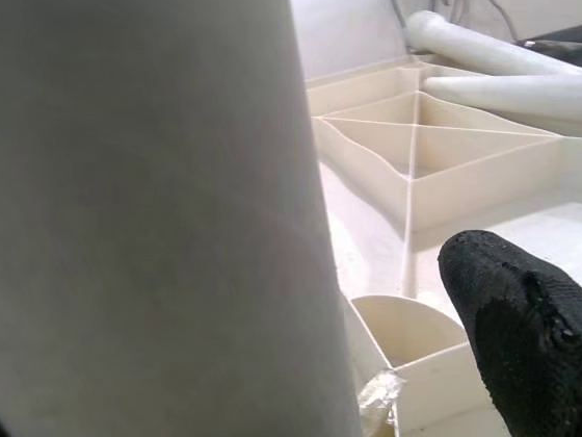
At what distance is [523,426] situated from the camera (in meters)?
0.068

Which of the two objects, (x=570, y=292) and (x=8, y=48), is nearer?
(x=8, y=48)

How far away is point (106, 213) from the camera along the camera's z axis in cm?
4.5

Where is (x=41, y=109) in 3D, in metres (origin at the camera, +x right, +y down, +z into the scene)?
(-0.025, -0.011, 0.040)

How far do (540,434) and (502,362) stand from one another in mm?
11

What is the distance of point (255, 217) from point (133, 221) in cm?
1.5

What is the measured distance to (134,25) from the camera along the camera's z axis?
0.133ft

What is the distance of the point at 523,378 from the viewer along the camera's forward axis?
67mm

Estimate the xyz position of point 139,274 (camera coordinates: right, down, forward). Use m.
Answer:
(-0.018, 0.007, 0.048)

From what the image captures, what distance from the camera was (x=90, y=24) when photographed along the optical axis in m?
0.039

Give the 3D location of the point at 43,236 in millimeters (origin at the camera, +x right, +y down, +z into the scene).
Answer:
(-26, 2, 44)

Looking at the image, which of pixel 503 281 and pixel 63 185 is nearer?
pixel 63 185

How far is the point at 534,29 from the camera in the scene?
30.56 inches

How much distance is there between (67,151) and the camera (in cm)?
4.2

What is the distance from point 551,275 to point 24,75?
0.078m

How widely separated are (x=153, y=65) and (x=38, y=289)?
27mm

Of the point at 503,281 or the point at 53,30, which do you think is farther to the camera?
the point at 503,281

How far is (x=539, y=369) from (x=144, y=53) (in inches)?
2.73

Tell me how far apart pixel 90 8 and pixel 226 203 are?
0.081 feet

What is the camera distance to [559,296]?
0.215 ft

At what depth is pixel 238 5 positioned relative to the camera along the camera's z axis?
0.045 m
